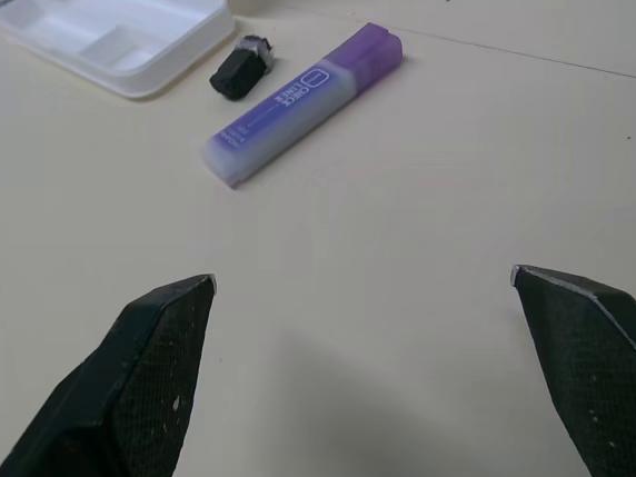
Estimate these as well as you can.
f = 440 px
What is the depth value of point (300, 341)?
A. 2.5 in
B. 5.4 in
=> B
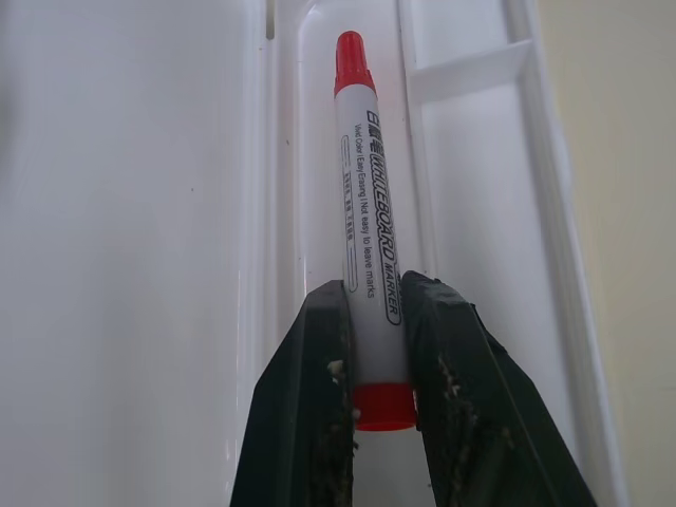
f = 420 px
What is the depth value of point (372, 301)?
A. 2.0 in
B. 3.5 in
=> B
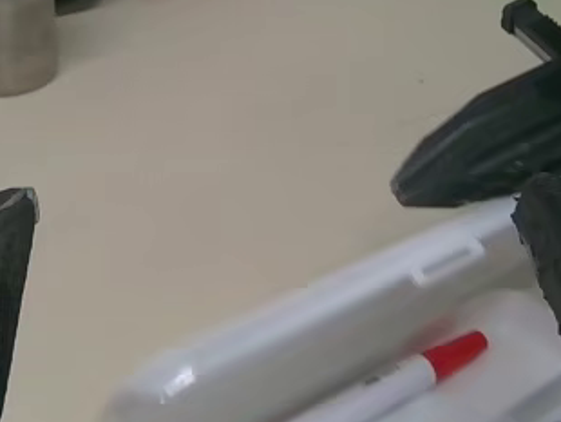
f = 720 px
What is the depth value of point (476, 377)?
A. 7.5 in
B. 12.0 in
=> B
